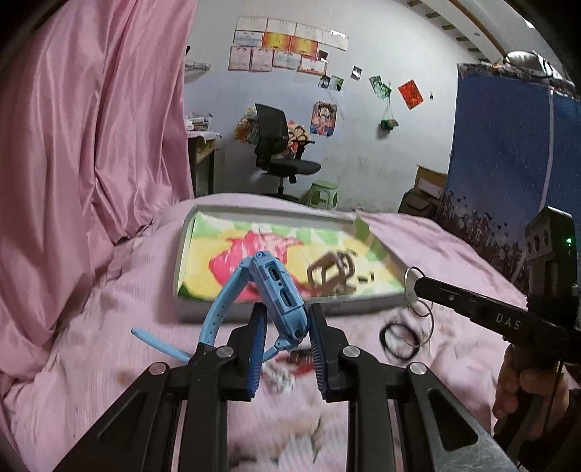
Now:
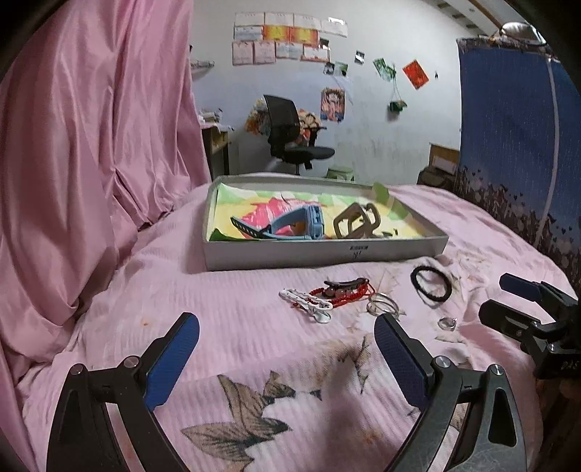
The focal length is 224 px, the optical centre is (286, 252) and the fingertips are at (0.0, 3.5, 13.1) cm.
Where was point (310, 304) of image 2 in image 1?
[274, 374]
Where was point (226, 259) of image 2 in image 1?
[195, 313]
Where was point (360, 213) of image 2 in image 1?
[335, 263]
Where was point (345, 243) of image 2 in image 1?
[315, 303]
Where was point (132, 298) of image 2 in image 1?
[108, 345]
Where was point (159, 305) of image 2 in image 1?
[133, 361]
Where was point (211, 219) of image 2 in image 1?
[184, 259]
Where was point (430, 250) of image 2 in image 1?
[404, 300]
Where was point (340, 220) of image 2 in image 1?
[314, 268]
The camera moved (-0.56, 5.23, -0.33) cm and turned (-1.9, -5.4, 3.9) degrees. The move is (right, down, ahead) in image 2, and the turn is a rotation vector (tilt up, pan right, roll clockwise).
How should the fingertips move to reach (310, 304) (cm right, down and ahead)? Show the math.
In image 1: (274, 374)
Lens distortion: too large to triangulate
Depth by eye: about 16.0 cm
Right of the camera = (x - centre x) * depth / focal length = (310 - 286) * 16.0 / 224 = 1.7 cm
Down from the camera = (y - centre y) * depth / focal length = (304 - 252) * 16.0 / 224 = 3.7 cm
Offset = (right, down, depth) - fingertips = (1.7, 3.7, 16.0) - (0.0, 3.5, 13.1) = (1.7, 0.2, 2.9) cm
Between the fingers? no
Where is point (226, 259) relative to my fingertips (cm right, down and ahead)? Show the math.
In image 1: (195, 313)
Lens distortion: too large to triangulate
Depth by eye: about 20.9 cm
Right of the camera: about -5.8 cm
Down from the camera: about 0.6 cm
Offset = (right, down, depth) - fingertips = (-5.8, 0.6, 20.9) - (0.0, 3.5, 13.1) = (-5.8, -2.9, 7.8) cm
Between the fingers? no
